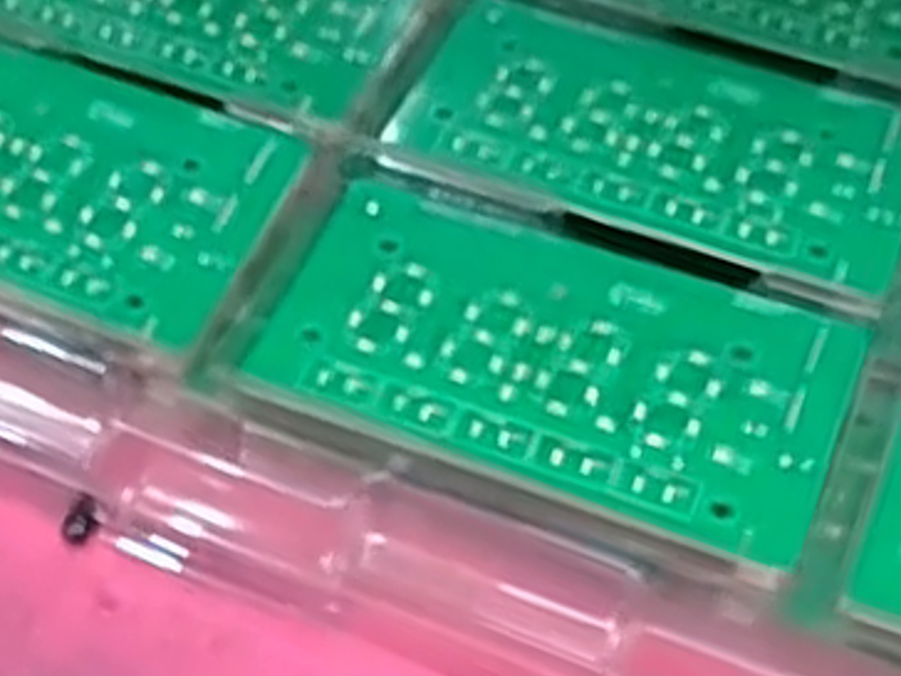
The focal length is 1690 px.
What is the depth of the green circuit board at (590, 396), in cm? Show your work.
Edges: (293, 275), (827, 452)
True size: about 10.7 cm
Size in the image = sqrt((827 - 293)^2 + (452 - 275)^2) = 563 px
Depth = focal length * true size / size in the image = 1690 * 10.7 / 563 = 32.1 cm
